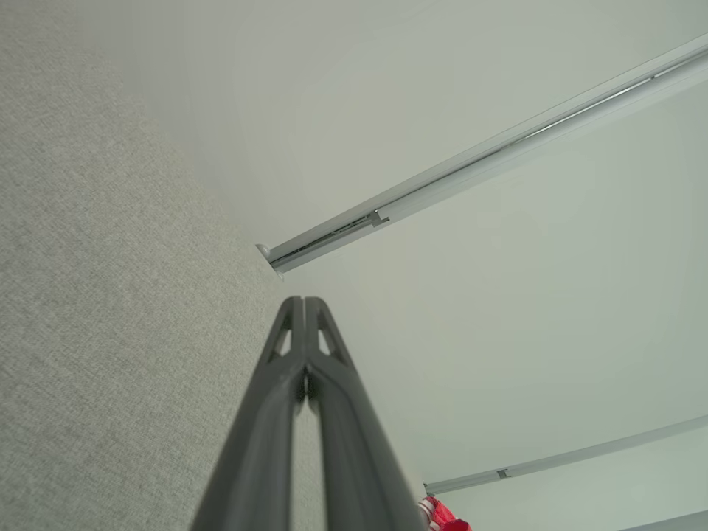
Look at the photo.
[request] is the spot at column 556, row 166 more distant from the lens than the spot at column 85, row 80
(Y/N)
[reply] Y
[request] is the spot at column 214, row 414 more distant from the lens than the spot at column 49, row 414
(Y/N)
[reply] Y
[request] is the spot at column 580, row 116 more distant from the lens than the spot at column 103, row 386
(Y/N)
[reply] Y
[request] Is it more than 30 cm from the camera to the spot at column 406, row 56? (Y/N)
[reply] Y
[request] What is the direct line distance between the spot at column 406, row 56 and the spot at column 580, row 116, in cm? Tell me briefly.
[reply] That's roughly 33.5 cm.
